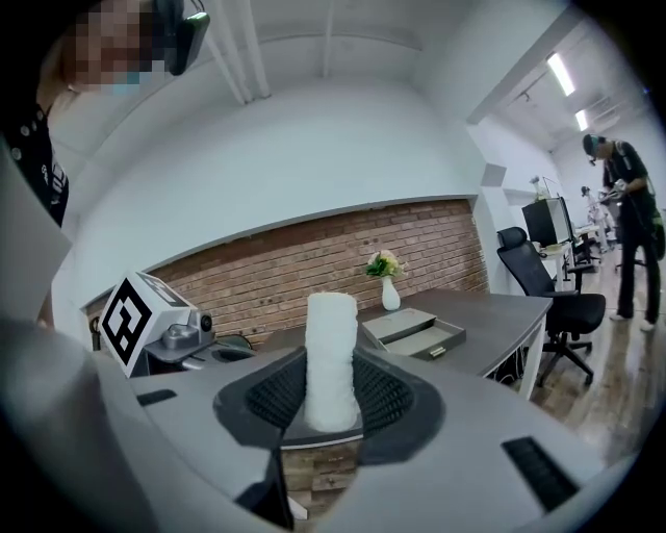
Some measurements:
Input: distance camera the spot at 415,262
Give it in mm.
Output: Looking through the camera, the spot at 415,262 is about 1086 mm away.
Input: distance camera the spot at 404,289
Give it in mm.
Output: Looking through the camera, the spot at 404,289 is about 1062 mm away.
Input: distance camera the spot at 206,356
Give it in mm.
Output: Looking through the camera, the spot at 206,356 is about 109 mm away.
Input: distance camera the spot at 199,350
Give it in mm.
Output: Looking through the camera, the spot at 199,350 is about 113 mm away.
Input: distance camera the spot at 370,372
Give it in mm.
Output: Looking through the camera, the spot at 370,372 is about 83 mm away.
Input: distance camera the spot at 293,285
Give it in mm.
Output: Looking through the camera, the spot at 293,285 is about 996 mm away.
